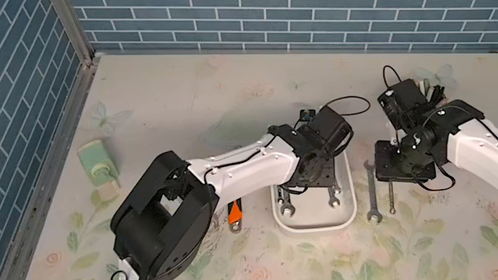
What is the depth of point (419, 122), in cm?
64.6
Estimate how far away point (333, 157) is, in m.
0.86
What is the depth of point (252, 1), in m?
1.14
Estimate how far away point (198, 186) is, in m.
0.51
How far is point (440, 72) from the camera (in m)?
1.21
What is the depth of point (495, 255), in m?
0.90
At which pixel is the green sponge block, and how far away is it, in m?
(97, 164), 0.935 m
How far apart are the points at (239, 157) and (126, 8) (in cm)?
72.3
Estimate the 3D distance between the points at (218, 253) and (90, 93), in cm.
54.4
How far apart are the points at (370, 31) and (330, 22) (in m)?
0.11
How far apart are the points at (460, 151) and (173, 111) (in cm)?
72.0
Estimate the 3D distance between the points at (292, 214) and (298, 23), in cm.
50.3
